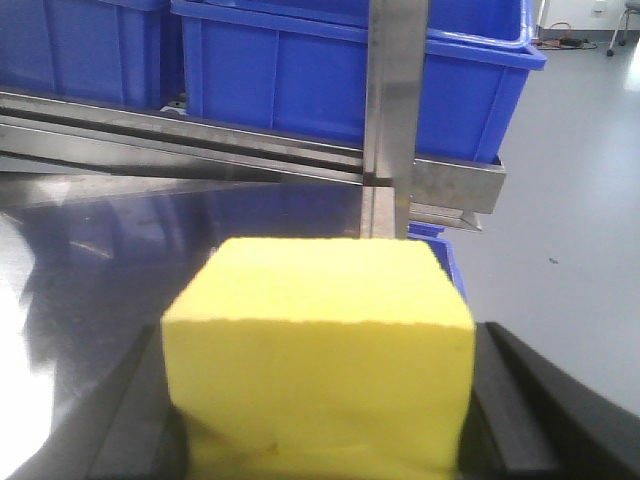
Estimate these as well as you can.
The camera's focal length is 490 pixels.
The image puts the yellow foam block at <320, 350> at a depth of 7.9 centimetres.
Comparing the spot at <533, 154> and the spot at <603, 304>, the smaller distance from the camera belongs to the spot at <603, 304>.
In camera coordinates, the steel upright post at <394, 100> has a depth of 57.9 centimetres.
The spot at <586, 406> sits 7.7 centimetres from the camera.
